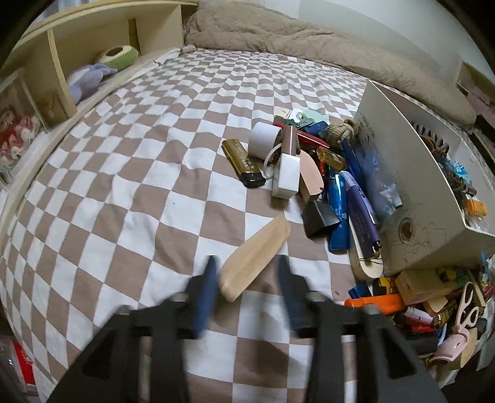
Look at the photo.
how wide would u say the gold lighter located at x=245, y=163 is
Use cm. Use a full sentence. From the image, the width of the gold lighter located at x=245, y=163 is estimated at 2.2 cm.
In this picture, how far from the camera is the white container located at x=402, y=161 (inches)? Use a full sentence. The camera sees the white container located at x=402, y=161 at a depth of 5.7 in.
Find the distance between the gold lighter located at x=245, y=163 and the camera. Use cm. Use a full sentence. The z-distance from the camera to the gold lighter located at x=245, y=163 is 21.1 cm.
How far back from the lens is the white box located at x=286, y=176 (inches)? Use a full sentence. The range from the camera to the white box located at x=286, y=176 is 7.0 in.
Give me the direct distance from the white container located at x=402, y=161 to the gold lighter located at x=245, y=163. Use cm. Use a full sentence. The distance of the white container located at x=402, y=161 from the gold lighter located at x=245, y=163 is about 17.9 cm.
